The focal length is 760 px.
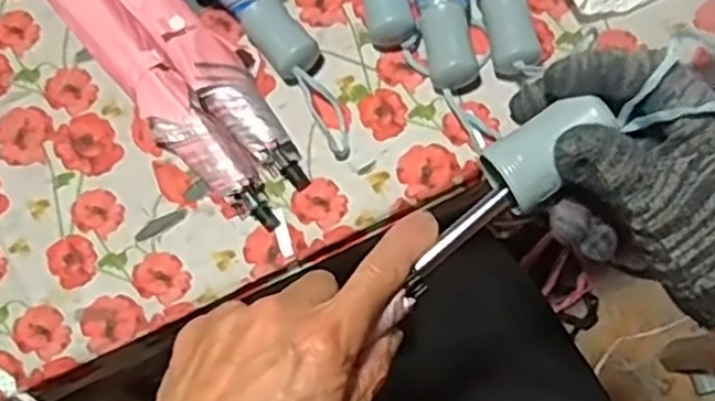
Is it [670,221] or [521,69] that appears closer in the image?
[670,221]

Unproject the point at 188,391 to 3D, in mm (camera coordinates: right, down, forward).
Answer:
(-71, 81, 316)

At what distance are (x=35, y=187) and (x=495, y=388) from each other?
40.2 cm

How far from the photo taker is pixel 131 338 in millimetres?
579

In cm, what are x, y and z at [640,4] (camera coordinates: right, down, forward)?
(23.1, -15.8, 63.8)

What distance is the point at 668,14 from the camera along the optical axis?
627mm

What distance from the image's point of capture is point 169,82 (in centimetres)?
60.2

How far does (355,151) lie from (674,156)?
30.2 centimetres

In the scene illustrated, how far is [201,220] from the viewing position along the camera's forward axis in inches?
23.63

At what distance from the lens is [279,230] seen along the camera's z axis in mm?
592

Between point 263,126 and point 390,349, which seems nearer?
point 390,349

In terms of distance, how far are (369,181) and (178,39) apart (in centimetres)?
18.5

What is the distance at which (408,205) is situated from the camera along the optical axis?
0.596 meters

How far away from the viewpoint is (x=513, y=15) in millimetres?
603

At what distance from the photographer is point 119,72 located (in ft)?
2.026

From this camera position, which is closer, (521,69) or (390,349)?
(390,349)

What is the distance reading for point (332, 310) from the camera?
326mm

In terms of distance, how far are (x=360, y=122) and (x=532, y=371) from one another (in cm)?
24.1

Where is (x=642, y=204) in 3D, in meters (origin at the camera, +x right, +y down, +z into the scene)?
(0.126, 0.002, 0.338)

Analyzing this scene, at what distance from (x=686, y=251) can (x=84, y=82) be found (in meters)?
0.497

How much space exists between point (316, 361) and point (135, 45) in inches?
15.23
